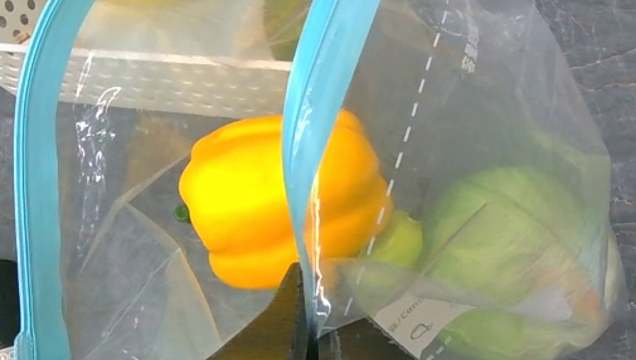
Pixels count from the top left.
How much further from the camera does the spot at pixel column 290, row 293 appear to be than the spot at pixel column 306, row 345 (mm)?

27 mm.

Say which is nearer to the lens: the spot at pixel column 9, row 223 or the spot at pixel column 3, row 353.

The spot at pixel column 3, row 353.

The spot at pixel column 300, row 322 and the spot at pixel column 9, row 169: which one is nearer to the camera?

The spot at pixel column 300, row 322.

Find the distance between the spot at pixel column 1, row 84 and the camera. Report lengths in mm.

421 mm.

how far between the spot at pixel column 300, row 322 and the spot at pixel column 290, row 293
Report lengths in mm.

18 mm.

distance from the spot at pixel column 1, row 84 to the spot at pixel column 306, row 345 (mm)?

423 mm.

